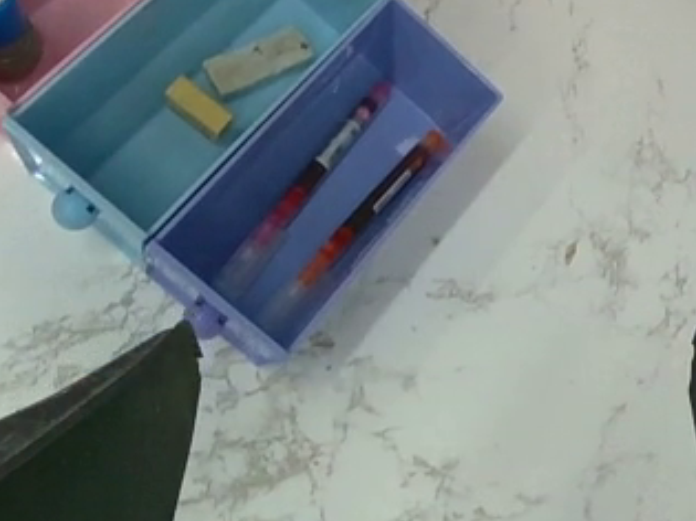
(1) Tell me if the surface at [518, 162] is nearer to the camera than 300 mm. (Y/N)
Solution: N.
(2) Which is further into the scene, the surface at [613, 71] or the surface at [76, 394]?
Solution: The surface at [613, 71].
(3) Tell me the distance from the viewpoint to the surface at [250, 482].
Solution: 429 mm.
(4) Which is at a greater distance from the camera, the surface at [626, 102] or the surface at [104, 354]?
Solution: The surface at [626, 102].
(5) Camera-to-surface at [246, 312] range?
Solution: 438 mm.
